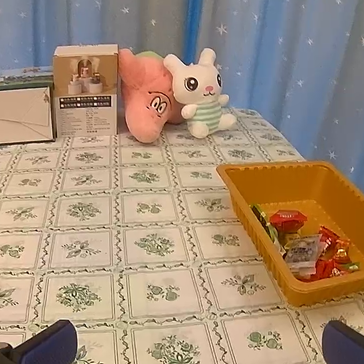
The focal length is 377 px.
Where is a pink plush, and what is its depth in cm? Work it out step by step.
Location: (147, 97)
Edge pixels: (123, 97), (173, 90)
Apparent size = √((173 − 123)² + (97 − 90)²) = 50 px
Physical size ≈ 11.0 cm
Distance = focal length × physical size ÷ apparent size = 377 × 11.0 ÷ 50 = 82.9 cm
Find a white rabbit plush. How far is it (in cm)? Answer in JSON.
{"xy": [203, 90], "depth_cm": 75.0}
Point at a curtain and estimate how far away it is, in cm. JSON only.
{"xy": [310, 16], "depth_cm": 88.2}
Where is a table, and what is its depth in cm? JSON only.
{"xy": [9, 216], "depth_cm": 53.3}
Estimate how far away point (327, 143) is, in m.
1.109
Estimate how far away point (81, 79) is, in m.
0.700
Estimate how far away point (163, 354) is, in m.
0.380
